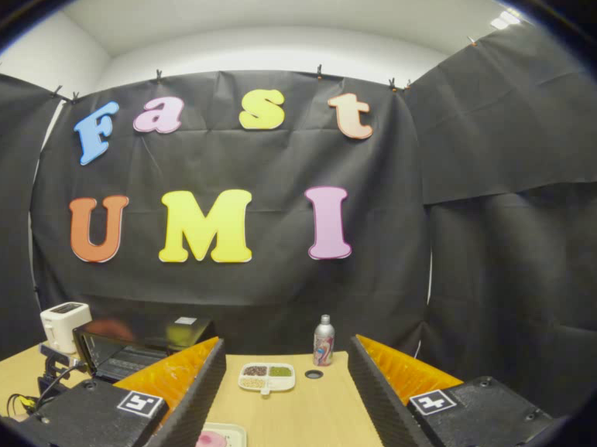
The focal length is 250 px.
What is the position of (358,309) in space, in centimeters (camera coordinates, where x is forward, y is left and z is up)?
(90.8, -24.3, -38.0)

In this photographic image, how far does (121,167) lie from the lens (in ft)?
2.734

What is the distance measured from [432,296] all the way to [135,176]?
4.427 feet

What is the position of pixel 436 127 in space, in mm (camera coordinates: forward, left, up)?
(918, -620, 499)

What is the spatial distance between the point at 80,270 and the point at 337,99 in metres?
1.443

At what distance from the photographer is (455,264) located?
2.625 feet

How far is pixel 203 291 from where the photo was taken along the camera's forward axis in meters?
0.838

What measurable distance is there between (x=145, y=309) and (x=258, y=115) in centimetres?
103.0

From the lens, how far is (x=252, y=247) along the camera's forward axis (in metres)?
0.895

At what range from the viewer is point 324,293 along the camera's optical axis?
903 millimetres

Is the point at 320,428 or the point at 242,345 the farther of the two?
the point at 242,345

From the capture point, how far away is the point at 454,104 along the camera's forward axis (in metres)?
0.784

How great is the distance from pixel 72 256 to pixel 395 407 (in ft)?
3.865

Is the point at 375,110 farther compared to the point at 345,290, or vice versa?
the point at 375,110

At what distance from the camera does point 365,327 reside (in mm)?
896

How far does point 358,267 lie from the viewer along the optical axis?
0.937m

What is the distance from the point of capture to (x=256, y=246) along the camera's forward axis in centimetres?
89.8

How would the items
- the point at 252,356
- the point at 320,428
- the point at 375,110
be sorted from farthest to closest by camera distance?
the point at 375,110
the point at 252,356
the point at 320,428

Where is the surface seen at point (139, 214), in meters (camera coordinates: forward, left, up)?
(0.841, 0.622, 0.054)

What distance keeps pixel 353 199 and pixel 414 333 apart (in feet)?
2.317

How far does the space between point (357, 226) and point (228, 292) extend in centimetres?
56.7

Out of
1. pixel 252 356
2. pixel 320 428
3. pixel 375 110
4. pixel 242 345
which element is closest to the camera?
pixel 320 428

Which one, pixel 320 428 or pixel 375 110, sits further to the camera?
pixel 375 110
